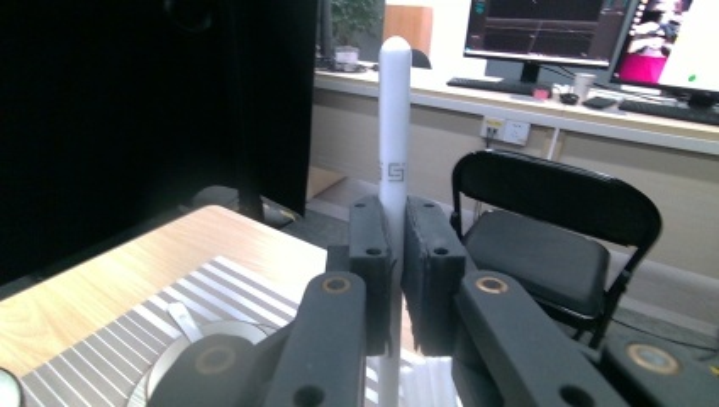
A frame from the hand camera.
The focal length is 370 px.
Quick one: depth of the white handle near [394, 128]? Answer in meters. 0.093
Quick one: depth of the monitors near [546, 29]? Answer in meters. 1.478
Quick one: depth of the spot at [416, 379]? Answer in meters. 0.207
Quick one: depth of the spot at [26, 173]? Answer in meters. 1.163
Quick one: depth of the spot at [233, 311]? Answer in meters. 0.506
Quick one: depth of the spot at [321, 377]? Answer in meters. 0.050
